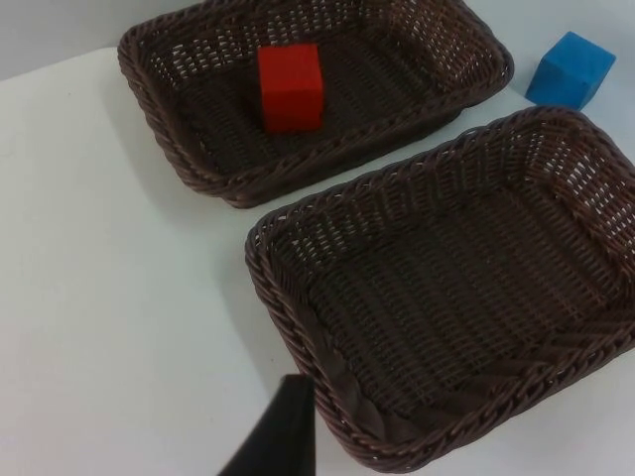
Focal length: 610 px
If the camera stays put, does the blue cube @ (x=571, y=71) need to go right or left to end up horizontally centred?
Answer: Left
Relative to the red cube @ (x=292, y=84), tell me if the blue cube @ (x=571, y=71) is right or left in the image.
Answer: Right
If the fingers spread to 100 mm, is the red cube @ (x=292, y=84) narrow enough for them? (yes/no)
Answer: Yes
